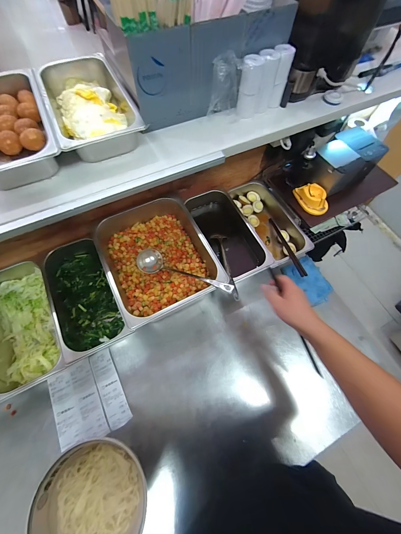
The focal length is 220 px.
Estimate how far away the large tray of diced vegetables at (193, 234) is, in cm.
64.1
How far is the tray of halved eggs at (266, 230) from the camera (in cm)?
76.5
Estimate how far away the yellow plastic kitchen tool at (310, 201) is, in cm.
70.5
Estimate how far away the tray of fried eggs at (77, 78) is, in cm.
51.2
